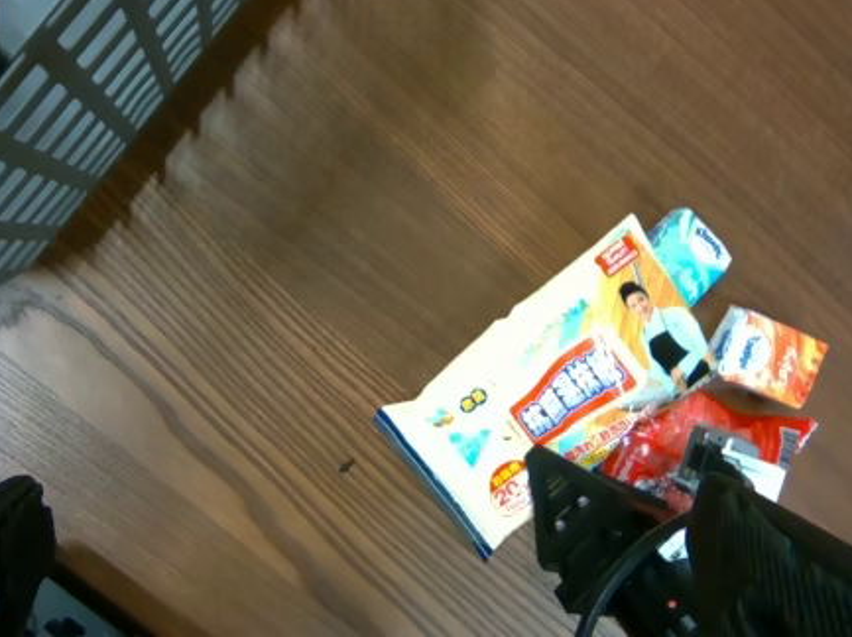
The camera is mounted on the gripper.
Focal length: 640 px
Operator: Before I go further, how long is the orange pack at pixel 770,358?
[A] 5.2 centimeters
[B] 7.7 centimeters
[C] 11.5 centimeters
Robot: B
